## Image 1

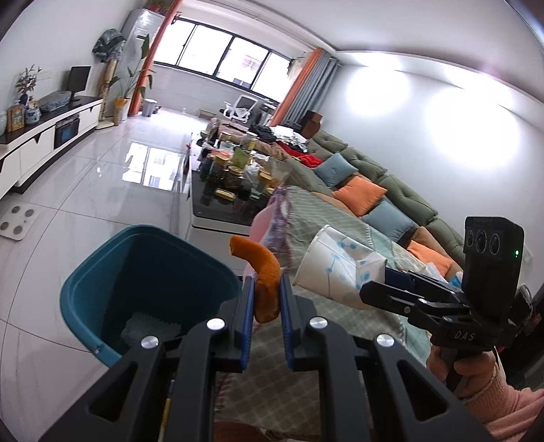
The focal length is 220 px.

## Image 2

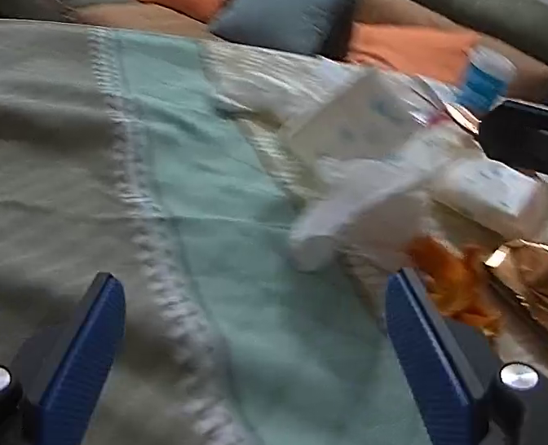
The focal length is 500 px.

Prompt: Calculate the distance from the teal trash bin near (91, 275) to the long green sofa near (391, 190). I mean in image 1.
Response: 2.11 metres

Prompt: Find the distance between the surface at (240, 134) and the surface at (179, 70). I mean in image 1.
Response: 2.86 metres

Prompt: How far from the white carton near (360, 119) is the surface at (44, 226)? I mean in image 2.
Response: 0.17 metres

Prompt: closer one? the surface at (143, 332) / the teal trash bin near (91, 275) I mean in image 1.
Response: The teal trash bin near (91, 275)

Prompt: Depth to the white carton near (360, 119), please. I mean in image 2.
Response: 0.27 metres

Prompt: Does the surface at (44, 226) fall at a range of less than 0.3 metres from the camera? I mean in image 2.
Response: Yes

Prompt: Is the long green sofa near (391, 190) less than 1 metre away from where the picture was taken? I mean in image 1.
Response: No

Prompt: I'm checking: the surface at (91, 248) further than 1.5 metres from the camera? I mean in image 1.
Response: No

